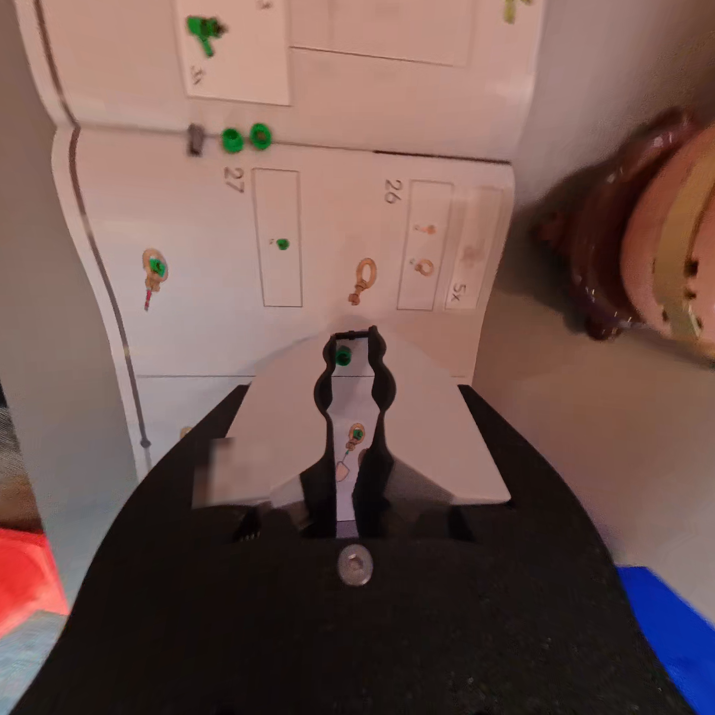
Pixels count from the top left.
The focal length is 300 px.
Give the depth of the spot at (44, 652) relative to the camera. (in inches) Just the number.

43.8

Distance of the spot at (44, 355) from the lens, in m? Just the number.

0.136

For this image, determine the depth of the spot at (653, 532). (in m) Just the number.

0.228

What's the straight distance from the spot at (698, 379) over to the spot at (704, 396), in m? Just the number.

0.015

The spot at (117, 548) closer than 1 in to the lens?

no

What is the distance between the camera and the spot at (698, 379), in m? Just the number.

0.184

